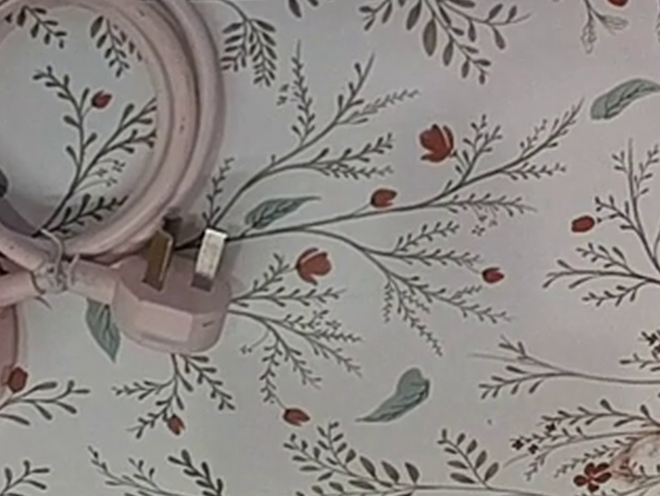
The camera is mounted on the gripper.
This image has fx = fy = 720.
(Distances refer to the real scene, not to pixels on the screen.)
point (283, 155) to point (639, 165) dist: 4.9 inches.
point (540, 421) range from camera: 10.3 inches.
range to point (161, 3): 8.4 inches.
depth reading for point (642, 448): 10.6 inches.
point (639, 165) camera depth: 9.3 inches.
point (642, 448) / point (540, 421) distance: 2.0 inches.
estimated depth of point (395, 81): 8.9 inches.
